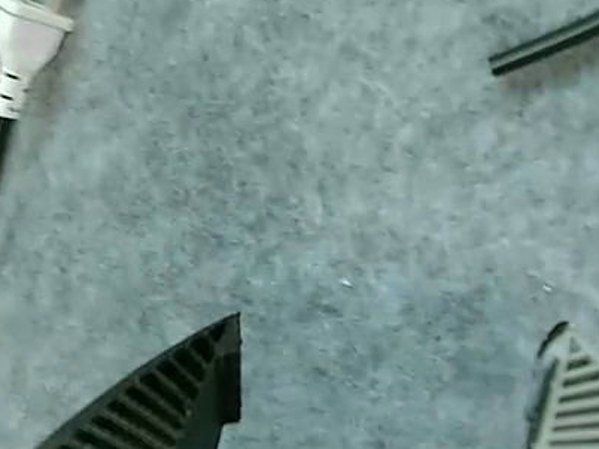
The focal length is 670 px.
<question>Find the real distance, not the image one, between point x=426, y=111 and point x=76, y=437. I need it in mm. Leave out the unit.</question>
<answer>97</answer>
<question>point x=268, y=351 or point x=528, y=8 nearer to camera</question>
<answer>point x=528, y=8</answer>
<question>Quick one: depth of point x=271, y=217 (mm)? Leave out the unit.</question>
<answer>171</answer>
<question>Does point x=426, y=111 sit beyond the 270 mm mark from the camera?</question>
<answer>No.</answer>
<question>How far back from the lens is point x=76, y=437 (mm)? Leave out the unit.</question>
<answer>93</answer>
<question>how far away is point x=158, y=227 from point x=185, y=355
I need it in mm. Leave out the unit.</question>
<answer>83</answer>
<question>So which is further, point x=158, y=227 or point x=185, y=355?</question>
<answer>point x=158, y=227</answer>
